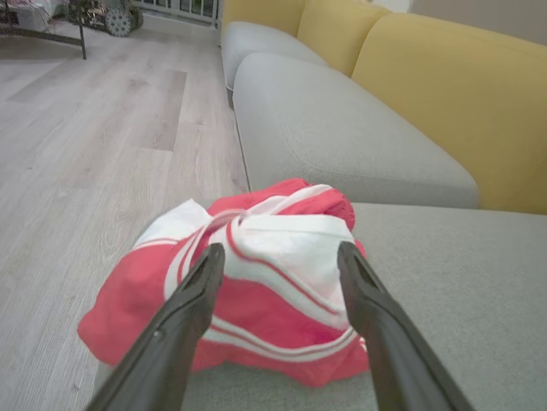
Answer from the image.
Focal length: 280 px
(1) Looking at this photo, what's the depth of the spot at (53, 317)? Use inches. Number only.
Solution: 23.1
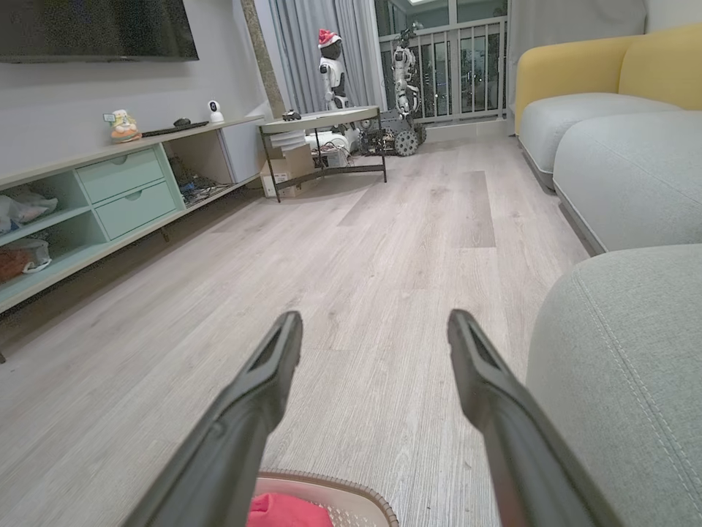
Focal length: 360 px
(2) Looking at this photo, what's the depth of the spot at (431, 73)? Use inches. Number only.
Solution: 145.0
